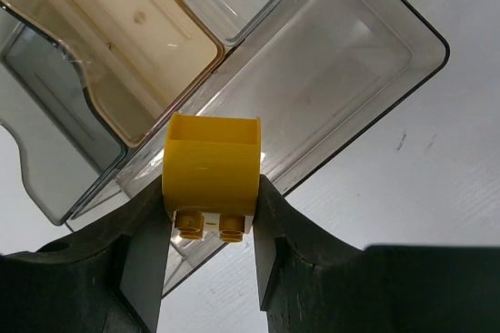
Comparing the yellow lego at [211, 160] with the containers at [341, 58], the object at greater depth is the containers.
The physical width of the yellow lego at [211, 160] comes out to 3.3 cm.
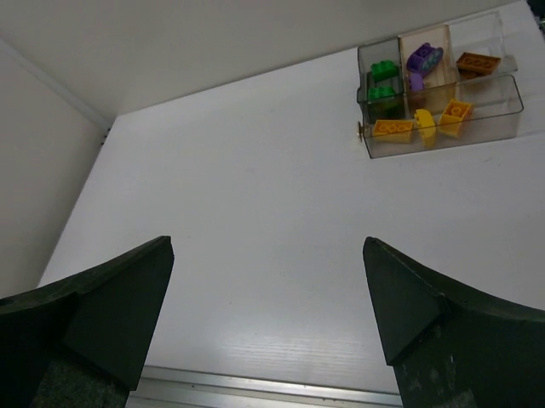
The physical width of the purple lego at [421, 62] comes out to 6.1 cm.
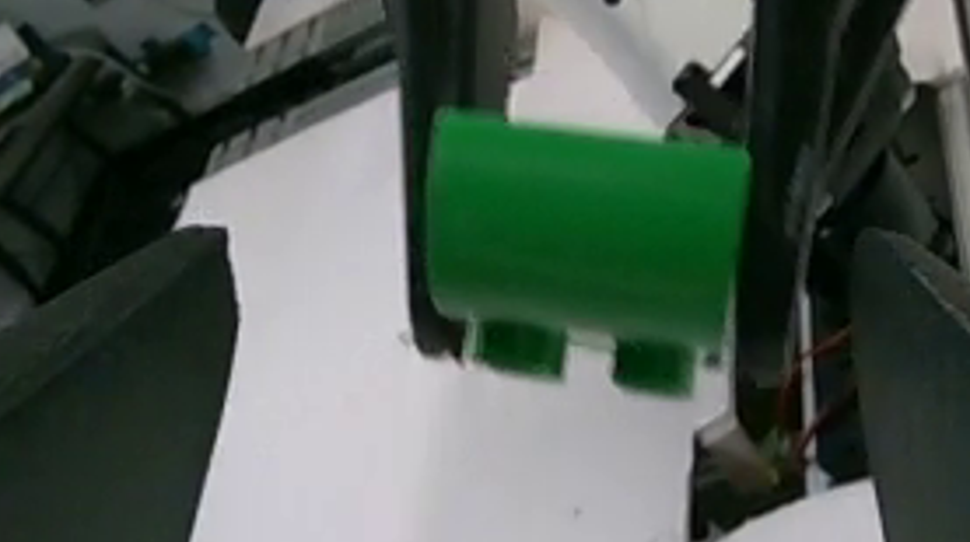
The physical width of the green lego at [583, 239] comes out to 3.2 cm.
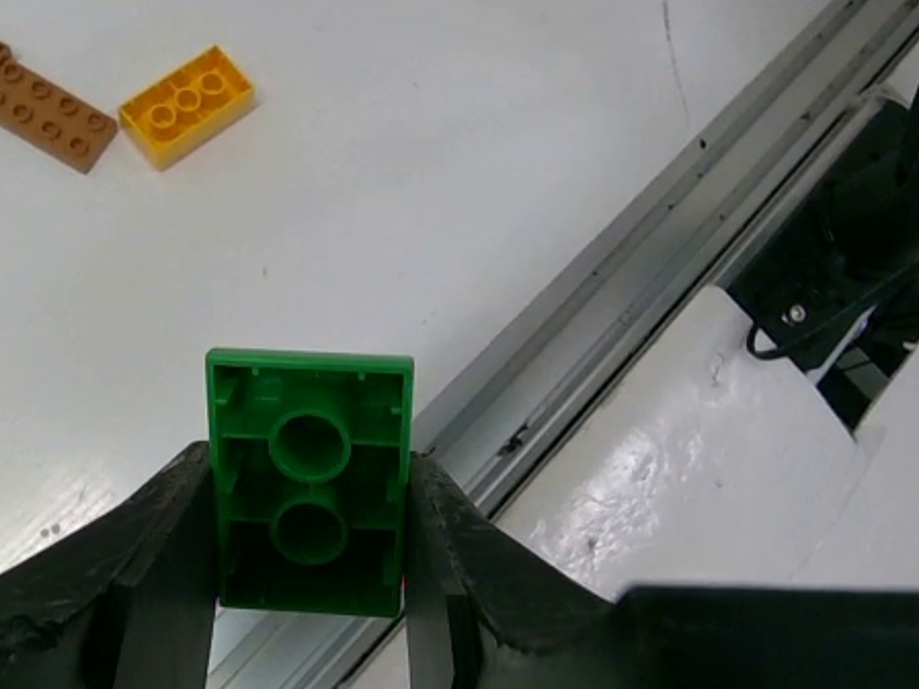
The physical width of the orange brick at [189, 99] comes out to 3.6 cm.
